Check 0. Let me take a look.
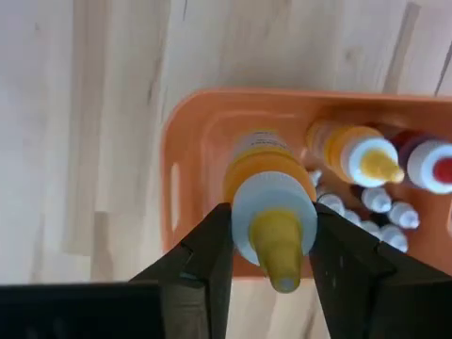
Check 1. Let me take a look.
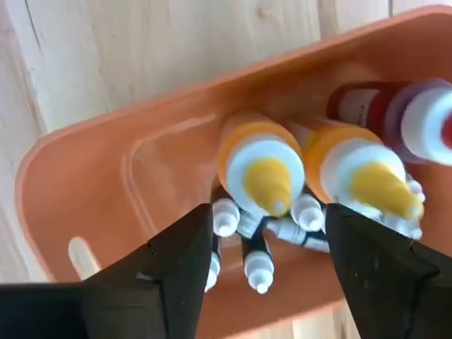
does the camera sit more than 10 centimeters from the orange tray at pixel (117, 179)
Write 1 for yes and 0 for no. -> 1
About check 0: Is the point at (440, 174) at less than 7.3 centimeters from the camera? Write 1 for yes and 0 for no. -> 0
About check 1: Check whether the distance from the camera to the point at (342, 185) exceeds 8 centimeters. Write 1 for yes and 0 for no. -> 1
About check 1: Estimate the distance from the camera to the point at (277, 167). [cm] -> Approximately 9.9 centimeters.
